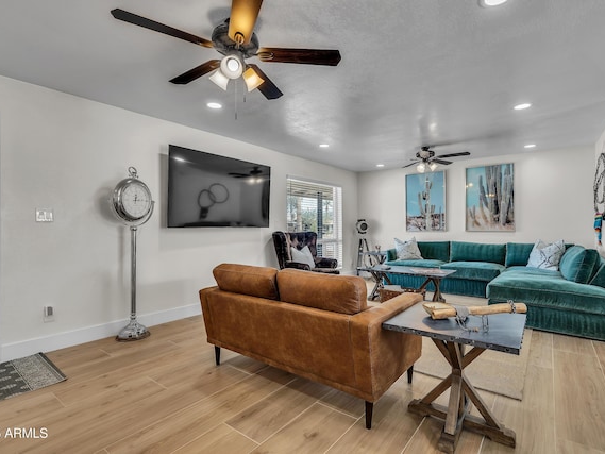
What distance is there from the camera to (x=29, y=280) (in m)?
2.92

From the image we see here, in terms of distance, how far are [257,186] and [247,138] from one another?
0.73 metres

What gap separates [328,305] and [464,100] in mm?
2590

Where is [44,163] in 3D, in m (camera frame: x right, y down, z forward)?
(-2.40, -0.59, 3.00)

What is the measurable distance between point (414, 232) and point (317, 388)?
5.04 metres

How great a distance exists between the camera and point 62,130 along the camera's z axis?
10.2 feet

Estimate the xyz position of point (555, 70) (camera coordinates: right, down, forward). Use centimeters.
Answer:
(205, -126, 249)

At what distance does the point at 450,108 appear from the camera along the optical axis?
3.35 metres

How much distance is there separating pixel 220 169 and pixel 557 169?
17.8ft

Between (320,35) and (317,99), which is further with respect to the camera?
(317,99)

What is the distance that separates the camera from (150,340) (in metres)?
3.28

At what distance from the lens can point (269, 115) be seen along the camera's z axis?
360 cm

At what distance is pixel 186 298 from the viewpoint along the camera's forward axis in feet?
13.5

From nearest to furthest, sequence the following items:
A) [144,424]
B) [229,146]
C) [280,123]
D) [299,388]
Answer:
[144,424] < [299,388] < [280,123] < [229,146]

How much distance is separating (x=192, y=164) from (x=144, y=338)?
2085mm

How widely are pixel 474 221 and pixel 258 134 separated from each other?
4.29 metres

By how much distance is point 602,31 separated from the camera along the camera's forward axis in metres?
1.98

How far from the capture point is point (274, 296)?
88.1 inches

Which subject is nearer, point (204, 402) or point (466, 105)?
point (204, 402)

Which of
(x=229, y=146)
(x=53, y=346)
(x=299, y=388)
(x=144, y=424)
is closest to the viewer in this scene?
(x=144, y=424)

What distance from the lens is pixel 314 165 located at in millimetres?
6187

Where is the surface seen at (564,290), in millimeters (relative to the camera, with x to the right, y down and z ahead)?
(2782, 679, 3258)
